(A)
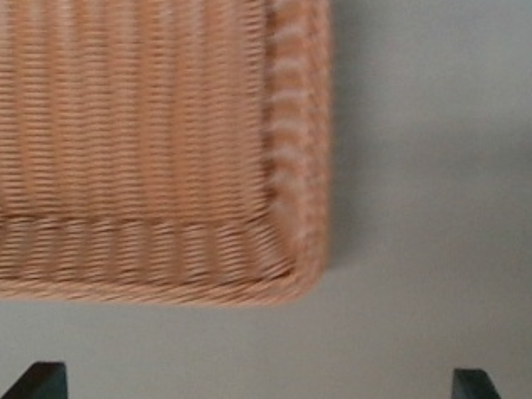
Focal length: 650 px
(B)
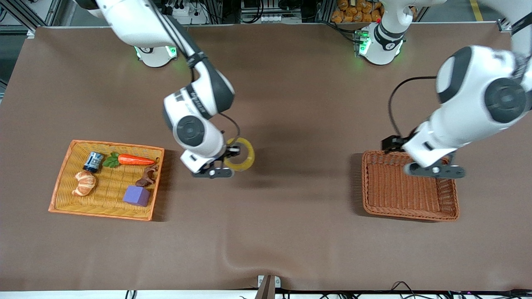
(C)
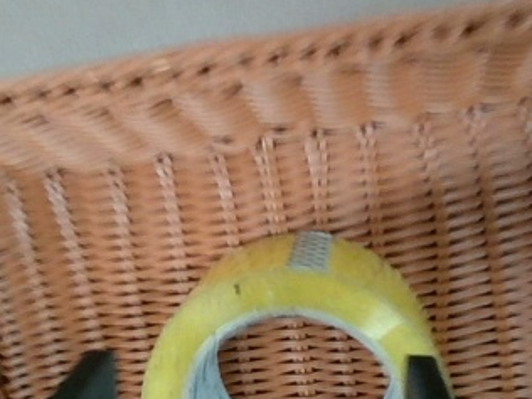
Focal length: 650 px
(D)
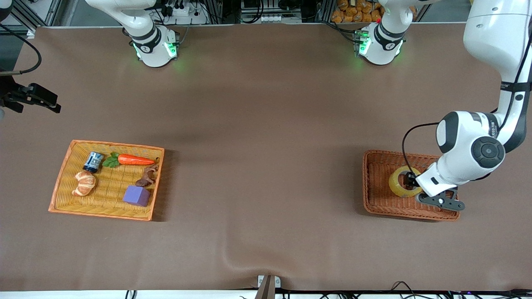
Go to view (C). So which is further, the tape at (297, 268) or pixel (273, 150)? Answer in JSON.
{"value": "pixel (273, 150)"}
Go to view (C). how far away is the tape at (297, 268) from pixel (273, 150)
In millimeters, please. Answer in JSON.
{"value_mm": 70}
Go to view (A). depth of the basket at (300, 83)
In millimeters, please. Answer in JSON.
{"value_mm": 392}
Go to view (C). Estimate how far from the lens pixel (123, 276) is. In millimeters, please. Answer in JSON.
{"value_mm": 290}
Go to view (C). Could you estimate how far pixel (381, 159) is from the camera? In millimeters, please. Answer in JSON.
{"value_mm": 267}
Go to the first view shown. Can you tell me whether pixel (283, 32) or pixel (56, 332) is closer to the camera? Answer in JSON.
{"value": "pixel (283, 32)"}
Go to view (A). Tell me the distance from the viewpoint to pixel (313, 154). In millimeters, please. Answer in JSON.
{"value_mm": 397}
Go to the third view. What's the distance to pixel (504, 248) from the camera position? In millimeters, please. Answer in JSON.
{"value_mm": 267}
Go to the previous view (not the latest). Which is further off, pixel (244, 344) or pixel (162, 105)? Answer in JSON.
{"value": "pixel (244, 344)"}
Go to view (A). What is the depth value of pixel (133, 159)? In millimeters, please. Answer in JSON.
{"value_mm": 462}
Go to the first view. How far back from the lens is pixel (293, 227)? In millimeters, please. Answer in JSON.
{"value_mm": 430}
